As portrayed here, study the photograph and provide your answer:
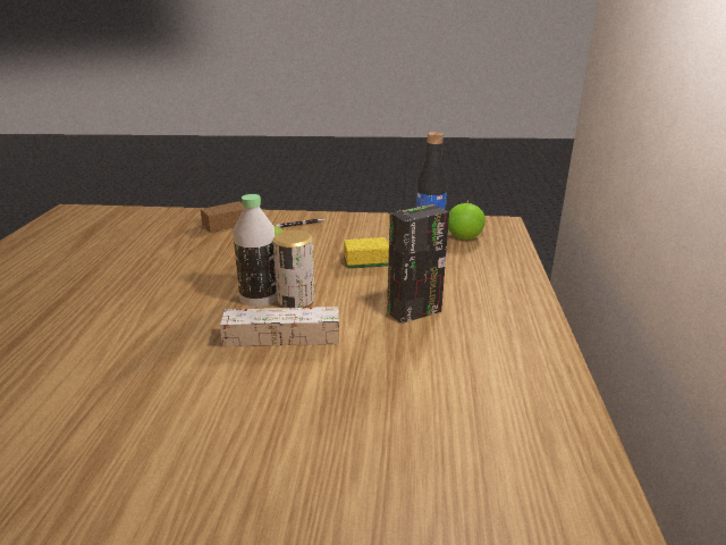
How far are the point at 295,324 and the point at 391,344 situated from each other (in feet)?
0.494

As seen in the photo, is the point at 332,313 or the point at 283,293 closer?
the point at 332,313

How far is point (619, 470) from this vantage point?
0.662 meters

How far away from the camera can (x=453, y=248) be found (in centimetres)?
120.8

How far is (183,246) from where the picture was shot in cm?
120.8

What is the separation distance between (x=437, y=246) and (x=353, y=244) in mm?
255

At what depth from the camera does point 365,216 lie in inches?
54.06

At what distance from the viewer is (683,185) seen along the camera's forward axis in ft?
2.562

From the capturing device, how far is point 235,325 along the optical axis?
0.854 meters

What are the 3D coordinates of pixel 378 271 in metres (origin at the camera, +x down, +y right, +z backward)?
(-0.001, 0.028, -1.105)

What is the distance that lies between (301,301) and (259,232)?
137 mm

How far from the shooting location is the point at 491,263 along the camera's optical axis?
44.88 inches

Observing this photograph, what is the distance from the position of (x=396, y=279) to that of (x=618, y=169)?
17.25 inches

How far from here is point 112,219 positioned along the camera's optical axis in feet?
4.436

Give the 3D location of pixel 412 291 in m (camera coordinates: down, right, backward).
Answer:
(0.030, 0.077, -0.919)

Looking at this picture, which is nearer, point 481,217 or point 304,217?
point 481,217
